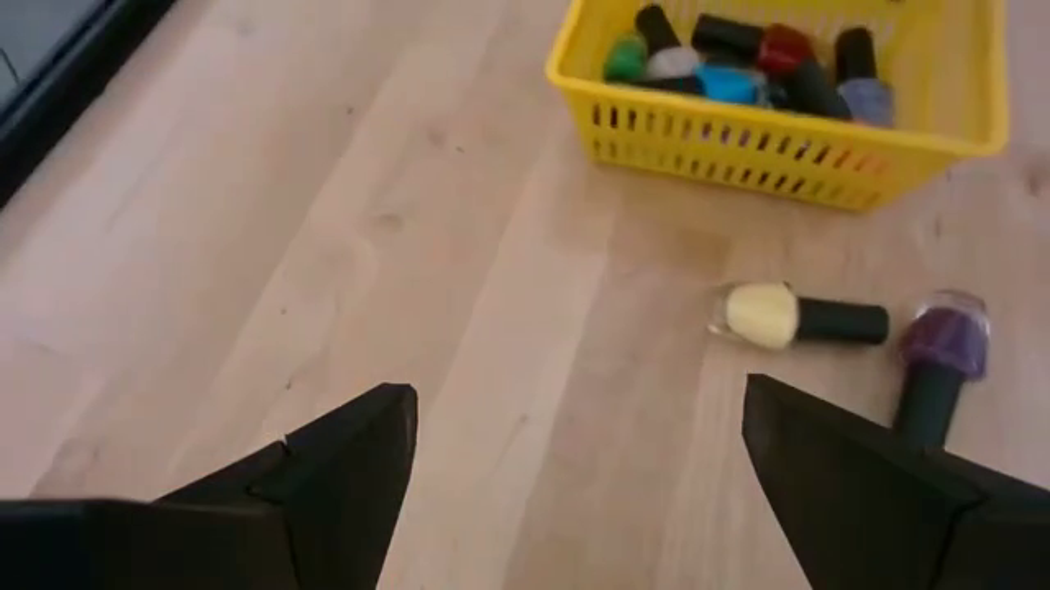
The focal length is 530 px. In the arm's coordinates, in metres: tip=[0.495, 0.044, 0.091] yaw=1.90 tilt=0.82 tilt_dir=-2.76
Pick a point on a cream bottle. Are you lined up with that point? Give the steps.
Cream bottle: at (794, 317)
Spot straight below the gripper: (573, 468)
Offset right in the image ≈ 0.081 m
Offset up in the image ≈ 0.049 m
Image right, in the arm's axes = (cos(yaw), sin(yaw)) = (cos(1.90), sin(1.90)) = (-0.323, 0.946)
Image up, in the arm's axes = (-sin(yaw), cos(yaw)) = (-0.946, -0.323)
Move = offset right * image right + offset up * image up = 0.081 * (-0.323, 0.946) + 0.049 * (-0.946, -0.323) = (-0.073, 0.061) m
Target = tip + move = (0.495, 0.044) + (-0.073, 0.061) = (0.422, 0.105) m
Length of the move = sqrt((-0.073)^2 + 0.061^2) = 0.095 m
Lined up (within 0.02 m)? 0.095 >= 0.02, so no
